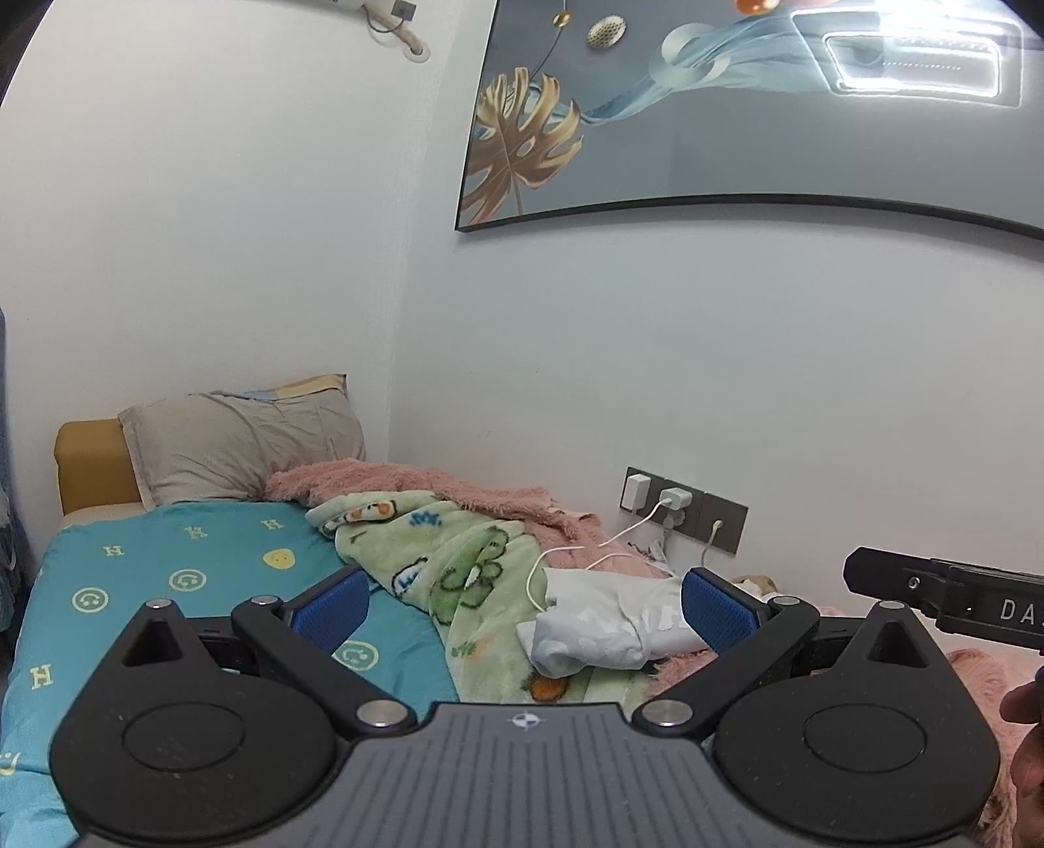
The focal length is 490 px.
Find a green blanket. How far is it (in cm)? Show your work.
Position in the image: (462, 566)
Edge pixels: (441, 636), (539, 553)
Size in pixels = sqrt((539 - 441)^2 + (636 - 553)^2) = 128 px
True size ≈ 20.7 cm
Distance from the camera = focal length * true size / size in pixels = 490 * 20.7 / 128 = 79.2 cm
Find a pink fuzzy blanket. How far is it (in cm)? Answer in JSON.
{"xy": [306, 484], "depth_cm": 110.3}
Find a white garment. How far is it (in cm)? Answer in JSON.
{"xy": [607, 620], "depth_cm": 49.8}
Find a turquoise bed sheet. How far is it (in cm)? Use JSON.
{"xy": [212, 554], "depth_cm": 81.4}
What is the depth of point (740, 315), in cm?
73.0
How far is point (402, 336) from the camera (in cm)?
158.2
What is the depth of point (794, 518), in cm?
67.7
